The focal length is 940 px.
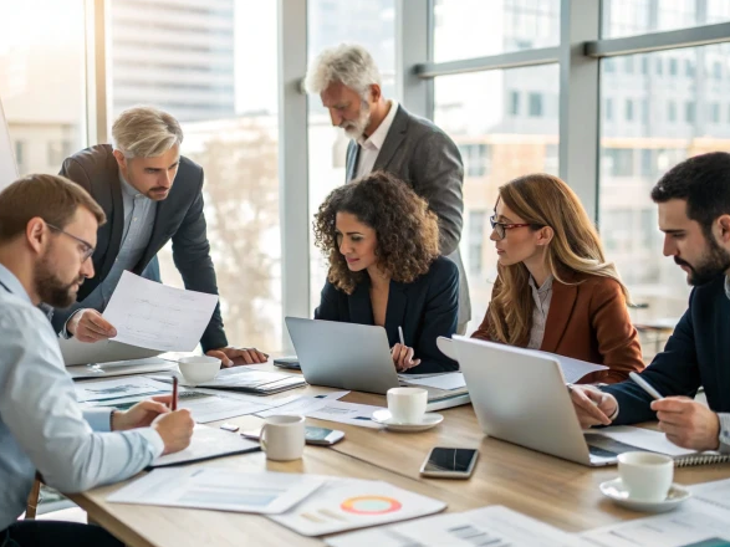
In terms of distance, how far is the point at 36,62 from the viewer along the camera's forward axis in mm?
4049

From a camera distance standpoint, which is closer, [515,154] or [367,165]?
[367,165]

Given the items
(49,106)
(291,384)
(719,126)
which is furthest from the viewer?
(49,106)

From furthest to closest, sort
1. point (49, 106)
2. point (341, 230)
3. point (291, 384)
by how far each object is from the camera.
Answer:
point (49, 106), point (341, 230), point (291, 384)

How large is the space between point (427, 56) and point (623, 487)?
143 inches

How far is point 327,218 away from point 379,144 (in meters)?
0.60

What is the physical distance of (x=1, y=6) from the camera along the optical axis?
391 centimetres

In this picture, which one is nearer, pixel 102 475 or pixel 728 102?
pixel 102 475

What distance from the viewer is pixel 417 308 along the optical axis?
2839 millimetres

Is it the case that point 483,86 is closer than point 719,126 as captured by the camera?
No

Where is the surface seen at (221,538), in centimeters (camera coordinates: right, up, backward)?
(-21, -39, -137)

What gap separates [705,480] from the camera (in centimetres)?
159

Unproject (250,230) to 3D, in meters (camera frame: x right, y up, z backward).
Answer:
(-0.58, 0.22, -4.79)

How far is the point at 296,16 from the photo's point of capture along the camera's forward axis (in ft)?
15.4

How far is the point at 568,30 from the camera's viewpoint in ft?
12.5

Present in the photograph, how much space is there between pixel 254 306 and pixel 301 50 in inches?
51.9

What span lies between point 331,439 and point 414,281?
41.9 inches

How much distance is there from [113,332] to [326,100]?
1399 millimetres

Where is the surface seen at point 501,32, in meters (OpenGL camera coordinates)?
(0.63, 1.11, -4.32)

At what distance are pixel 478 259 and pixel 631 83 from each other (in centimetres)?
119

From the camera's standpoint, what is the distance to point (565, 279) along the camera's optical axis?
259cm

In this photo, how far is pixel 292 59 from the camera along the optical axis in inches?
185

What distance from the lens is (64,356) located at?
2.73m
